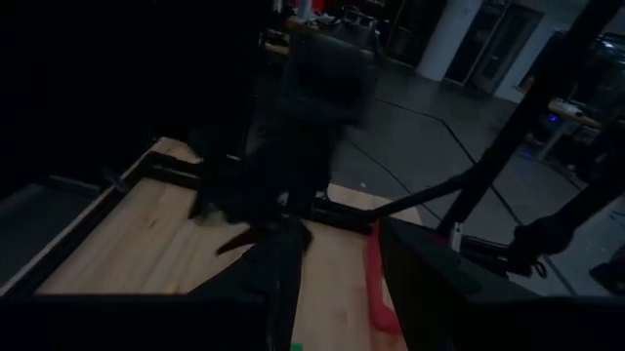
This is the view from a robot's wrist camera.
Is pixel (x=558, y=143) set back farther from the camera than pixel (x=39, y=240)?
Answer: Yes.
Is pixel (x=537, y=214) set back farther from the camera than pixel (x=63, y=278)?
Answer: Yes.
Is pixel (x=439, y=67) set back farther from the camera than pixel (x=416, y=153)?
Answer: Yes.
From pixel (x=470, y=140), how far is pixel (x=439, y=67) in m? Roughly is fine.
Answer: 2.0 metres.
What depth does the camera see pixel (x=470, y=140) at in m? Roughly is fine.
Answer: 4.4 metres.
